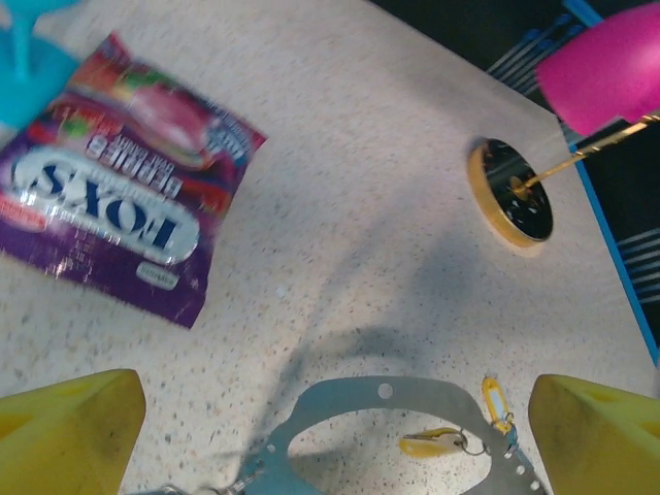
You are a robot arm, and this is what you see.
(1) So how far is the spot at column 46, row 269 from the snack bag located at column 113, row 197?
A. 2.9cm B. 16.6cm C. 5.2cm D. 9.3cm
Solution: C
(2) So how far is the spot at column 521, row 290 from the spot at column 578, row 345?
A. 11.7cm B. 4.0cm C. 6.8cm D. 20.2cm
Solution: A
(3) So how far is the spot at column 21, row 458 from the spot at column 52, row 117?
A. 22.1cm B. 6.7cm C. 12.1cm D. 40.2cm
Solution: A
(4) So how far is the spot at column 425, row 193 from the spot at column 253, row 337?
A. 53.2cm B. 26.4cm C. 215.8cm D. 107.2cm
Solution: B
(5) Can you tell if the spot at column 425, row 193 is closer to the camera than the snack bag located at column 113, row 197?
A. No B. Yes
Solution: A
